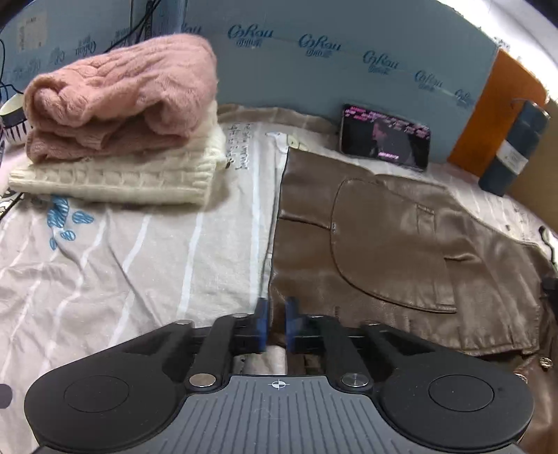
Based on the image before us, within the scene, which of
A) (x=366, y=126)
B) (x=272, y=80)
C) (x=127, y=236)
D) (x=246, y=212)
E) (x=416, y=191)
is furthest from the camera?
(x=366, y=126)

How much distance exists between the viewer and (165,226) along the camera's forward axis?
0.197 meters

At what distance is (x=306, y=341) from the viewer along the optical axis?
0.311 ft

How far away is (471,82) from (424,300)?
0.379 metres

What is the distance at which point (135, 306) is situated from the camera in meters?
0.148

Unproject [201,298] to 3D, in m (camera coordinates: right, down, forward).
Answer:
(-0.052, 0.038, 0.162)

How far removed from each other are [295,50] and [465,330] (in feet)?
1.153

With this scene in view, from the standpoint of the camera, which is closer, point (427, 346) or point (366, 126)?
point (427, 346)

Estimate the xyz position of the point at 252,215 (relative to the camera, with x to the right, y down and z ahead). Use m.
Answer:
(-0.023, -0.021, 0.215)

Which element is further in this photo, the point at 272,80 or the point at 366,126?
the point at 366,126

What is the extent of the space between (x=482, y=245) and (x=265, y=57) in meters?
0.345

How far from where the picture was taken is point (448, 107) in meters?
0.322

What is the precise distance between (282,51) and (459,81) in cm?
28.3

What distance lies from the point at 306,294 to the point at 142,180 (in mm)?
159

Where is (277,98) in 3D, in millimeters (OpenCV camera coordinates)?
(-5, -190, 313)

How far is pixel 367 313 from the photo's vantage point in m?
0.159

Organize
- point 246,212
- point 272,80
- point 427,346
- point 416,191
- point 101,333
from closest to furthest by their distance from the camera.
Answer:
point 427,346 → point 101,333 → point 246,212 → point 416,191 → point 272,80

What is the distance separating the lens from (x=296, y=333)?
0.322 feet

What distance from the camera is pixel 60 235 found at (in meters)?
0.165

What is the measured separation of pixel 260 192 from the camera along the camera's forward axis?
232 mm

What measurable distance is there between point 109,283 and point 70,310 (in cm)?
3.7

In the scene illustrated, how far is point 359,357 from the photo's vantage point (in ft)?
0.233

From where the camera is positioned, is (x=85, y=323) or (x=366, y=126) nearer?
(x=85, y=323)
